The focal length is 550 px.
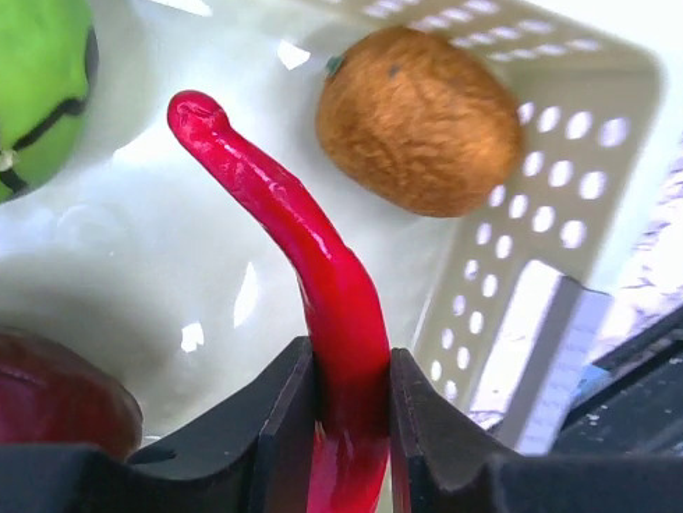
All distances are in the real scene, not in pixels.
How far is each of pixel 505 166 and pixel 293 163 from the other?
75mm

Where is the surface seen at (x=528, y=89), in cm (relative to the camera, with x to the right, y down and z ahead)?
(5.9, -5.2, 17.2)

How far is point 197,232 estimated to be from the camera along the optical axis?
7.97 inches

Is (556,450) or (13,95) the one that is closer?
(13,95)

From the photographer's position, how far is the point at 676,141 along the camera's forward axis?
13.4 centimetres

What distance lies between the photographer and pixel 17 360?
6.49 inches

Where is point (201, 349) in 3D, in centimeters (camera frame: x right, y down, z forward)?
(-5.5, 3.7, 21.7)

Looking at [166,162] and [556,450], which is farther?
[556,450]

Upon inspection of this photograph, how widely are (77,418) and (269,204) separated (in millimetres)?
103

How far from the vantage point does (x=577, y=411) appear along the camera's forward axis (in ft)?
0.91

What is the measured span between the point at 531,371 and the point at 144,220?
141 mm

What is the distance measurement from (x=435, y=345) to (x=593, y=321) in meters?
0.08

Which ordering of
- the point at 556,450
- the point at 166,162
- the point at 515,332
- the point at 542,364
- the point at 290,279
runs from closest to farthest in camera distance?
the point at 542,364
the point at 166,162
the point at 290,279
the point at 515,332
the point at 556,450

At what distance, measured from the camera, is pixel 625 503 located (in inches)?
1.16

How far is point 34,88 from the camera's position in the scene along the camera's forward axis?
122 mm

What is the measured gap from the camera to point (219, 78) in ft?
0.61

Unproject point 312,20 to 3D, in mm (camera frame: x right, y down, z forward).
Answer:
(-9, -77, 184)

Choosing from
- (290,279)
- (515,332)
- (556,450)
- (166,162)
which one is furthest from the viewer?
(556,450)

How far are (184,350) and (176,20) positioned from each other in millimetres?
118

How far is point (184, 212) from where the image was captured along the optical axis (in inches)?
7.85

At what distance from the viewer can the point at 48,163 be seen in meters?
0.14

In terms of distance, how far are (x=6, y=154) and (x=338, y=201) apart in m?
0.11

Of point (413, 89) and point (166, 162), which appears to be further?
point (166, 162)
